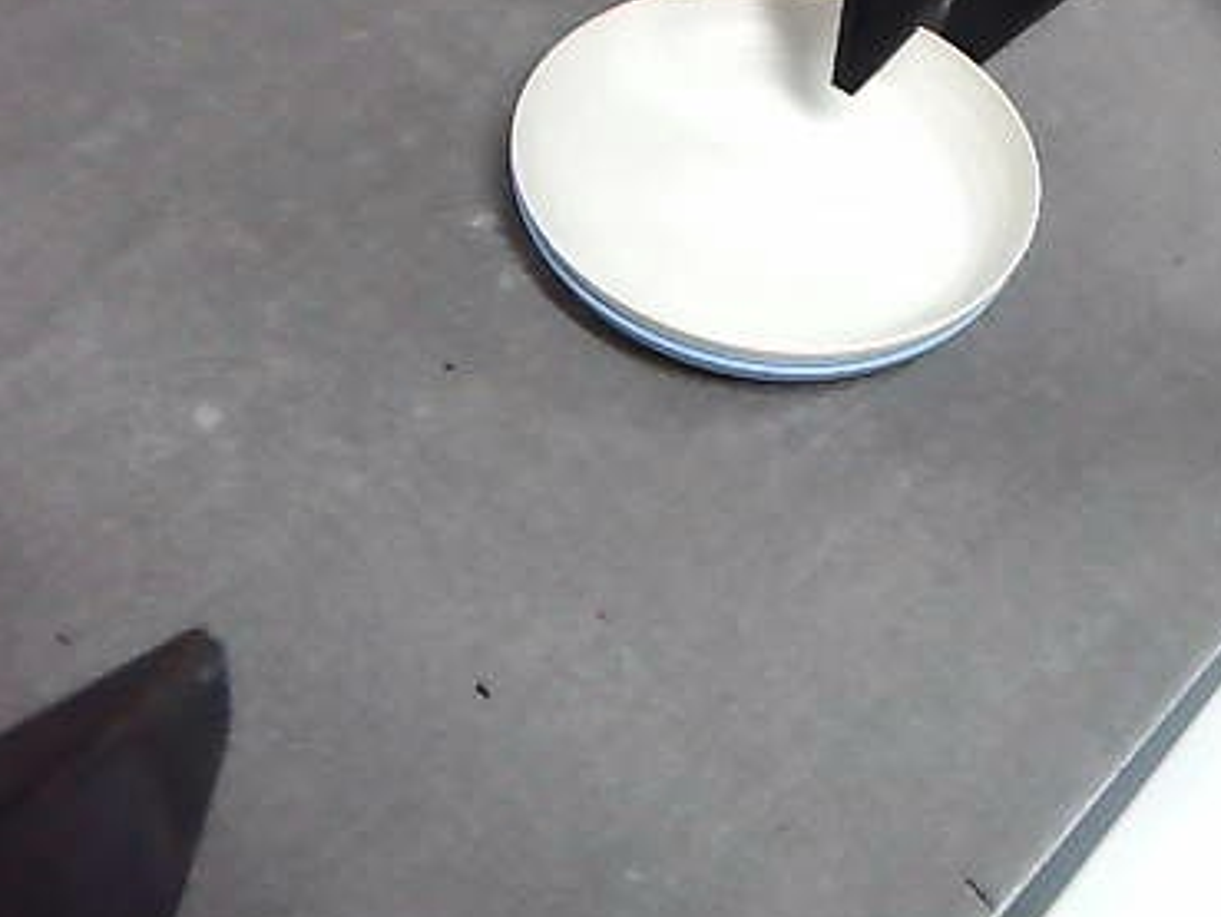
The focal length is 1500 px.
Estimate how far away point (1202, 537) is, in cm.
53.0
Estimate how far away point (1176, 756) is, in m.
0.48
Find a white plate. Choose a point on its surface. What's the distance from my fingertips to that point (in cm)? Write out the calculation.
Where the fingertips would meet: pixel (801, 664), depth ≈ 12.3 cm
White plate: pixel (775, 220), depth ≈ 58.2 cm
Ahead = object depth - fingertip depth = 58.2 - 12.3 = 45.9 cm
Right of the fingertips ≈ -0.6 cm
Down from the fingertips ≈ -6.2 cm
Total distance = sqrt(ahead^2 + right^2 + down^2) = sqrt(45.9^2 + (-0.6)^2 + (-6.2)^2) = 46.3 cm
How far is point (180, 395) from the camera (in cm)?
50.7
